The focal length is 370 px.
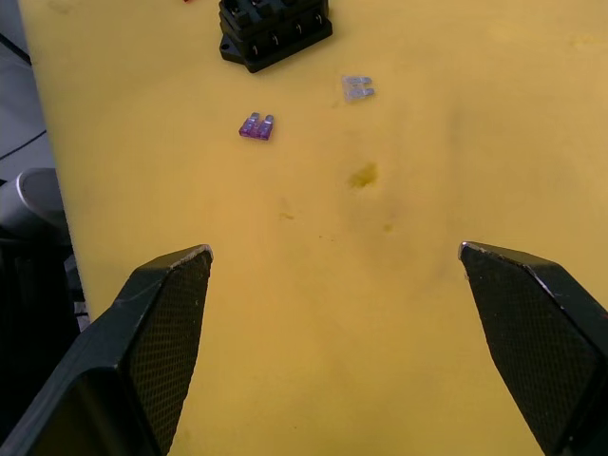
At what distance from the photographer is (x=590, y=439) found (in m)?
0.062

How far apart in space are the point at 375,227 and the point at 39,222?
367mm

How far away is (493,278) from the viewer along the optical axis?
8.8 cm

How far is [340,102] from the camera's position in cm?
23.5

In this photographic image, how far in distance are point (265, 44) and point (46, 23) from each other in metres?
0.203

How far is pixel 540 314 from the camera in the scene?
69 millimetres

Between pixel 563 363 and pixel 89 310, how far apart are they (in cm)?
20.9

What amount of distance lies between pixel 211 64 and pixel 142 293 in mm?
224

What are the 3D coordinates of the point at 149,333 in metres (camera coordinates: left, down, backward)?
(0.027, 0.019, -0.064)

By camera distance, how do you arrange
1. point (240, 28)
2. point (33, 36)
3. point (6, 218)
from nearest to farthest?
point (240, 28) → point (33, 36) → point (6, 218)

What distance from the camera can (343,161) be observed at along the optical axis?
0.699 ft

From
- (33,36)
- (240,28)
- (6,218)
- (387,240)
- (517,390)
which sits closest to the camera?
(517,390)

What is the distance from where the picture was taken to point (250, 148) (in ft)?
0.732

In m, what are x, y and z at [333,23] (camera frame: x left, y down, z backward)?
(-0.020, -0.144, -0.262)

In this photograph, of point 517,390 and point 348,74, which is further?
point 348,74

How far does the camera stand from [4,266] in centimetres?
31.9

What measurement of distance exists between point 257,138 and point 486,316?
16.8cm

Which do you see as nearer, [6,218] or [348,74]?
[348,74]

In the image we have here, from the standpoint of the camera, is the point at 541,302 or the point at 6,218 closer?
the point at 541,302

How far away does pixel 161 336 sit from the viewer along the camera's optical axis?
0.069 meters

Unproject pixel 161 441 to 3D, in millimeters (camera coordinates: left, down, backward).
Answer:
(26, 40, -67)

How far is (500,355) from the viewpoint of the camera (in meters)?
0.088
